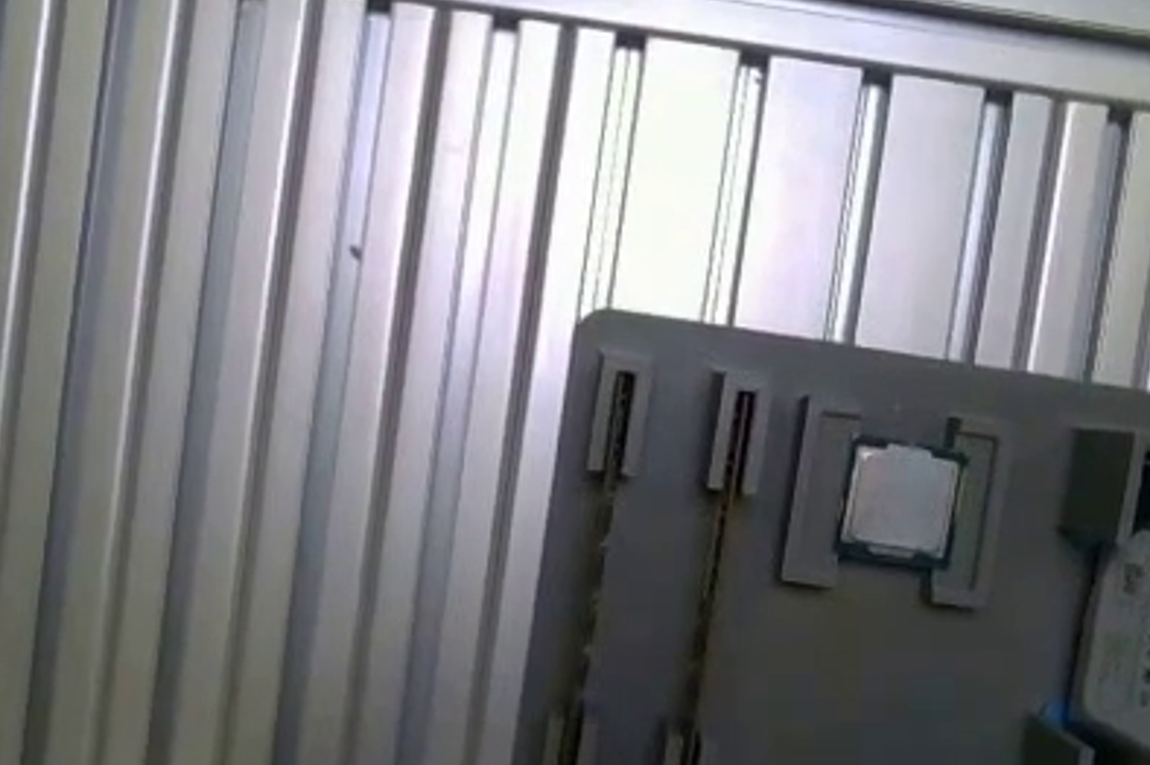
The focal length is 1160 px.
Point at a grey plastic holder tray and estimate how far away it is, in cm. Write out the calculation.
Position in the image: (894, 681)
Edge pixels: (539, 615), (1065, 693)
Size in pixels = √((1065 − 539)² + (693 − 615)²) = 532 px
Physical size ≈ 16.9 cm
Depth = focal length × physical size / size in pixels = 1160 × 16.9 / 532 = 36.8 cm
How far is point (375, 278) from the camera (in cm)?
36.3
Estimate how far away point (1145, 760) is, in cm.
31.5
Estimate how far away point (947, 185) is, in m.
0.364
